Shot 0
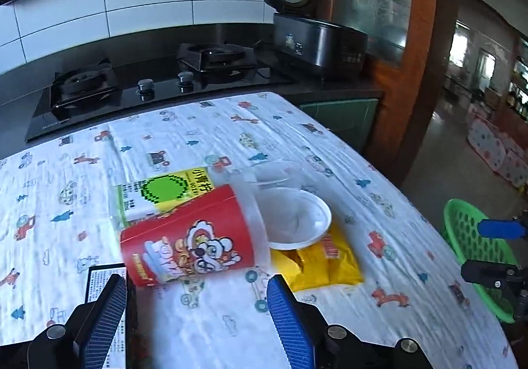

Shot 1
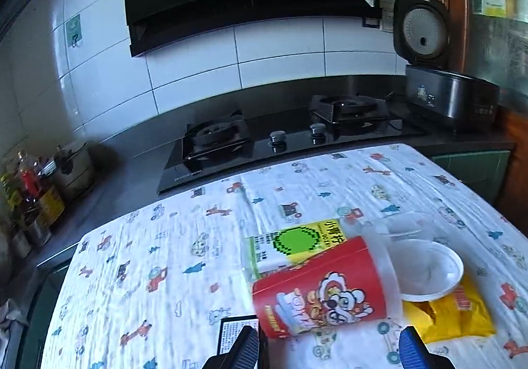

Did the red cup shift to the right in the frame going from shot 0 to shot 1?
yes
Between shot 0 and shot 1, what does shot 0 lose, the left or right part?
left
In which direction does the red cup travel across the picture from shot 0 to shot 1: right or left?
right
